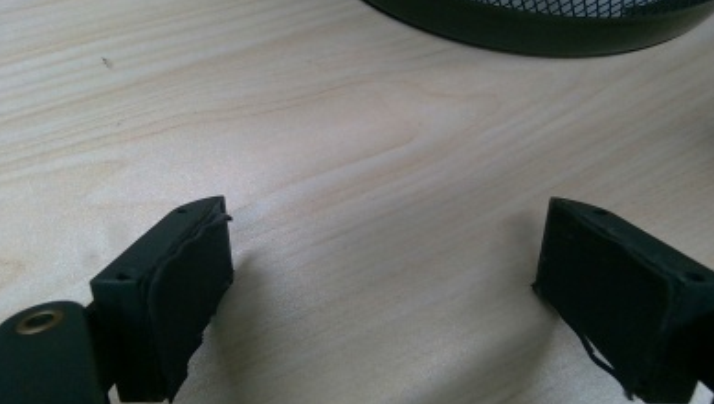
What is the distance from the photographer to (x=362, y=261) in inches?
4.17

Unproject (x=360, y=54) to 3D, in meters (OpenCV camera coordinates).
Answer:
(0.001, -0.052, 0.140)

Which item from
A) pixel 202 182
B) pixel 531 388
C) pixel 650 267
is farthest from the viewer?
pixel 202 182

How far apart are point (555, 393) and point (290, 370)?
61 millimetres

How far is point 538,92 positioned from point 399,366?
99 mm

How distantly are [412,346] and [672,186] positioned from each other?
92 millimetres

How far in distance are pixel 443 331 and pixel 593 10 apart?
0.365ft

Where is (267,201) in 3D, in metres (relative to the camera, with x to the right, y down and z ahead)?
(-0.026, 0.000, 0.114)

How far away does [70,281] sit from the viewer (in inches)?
4.02

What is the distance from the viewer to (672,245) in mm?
109

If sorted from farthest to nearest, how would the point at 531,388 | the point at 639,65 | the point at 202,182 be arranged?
1. the point at 639,65
2. the point at 202,182
3. the point at 531,388

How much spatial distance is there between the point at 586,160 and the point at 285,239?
0.306ft

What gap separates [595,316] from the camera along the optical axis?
2.98 inches

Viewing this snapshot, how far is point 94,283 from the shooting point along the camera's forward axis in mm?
59

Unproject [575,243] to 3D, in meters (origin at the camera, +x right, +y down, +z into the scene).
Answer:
(0.044, 0.008, 0.080)

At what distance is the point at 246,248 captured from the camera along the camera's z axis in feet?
0.351

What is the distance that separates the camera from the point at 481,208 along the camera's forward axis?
113 millimetres

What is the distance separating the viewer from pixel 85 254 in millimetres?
106

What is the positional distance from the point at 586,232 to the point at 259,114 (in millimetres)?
97

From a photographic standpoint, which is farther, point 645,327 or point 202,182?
point 202,182

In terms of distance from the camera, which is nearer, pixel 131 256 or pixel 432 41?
pixel 131 256

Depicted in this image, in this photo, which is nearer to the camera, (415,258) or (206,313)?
(206,313)

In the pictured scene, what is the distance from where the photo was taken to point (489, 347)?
96 millimetres
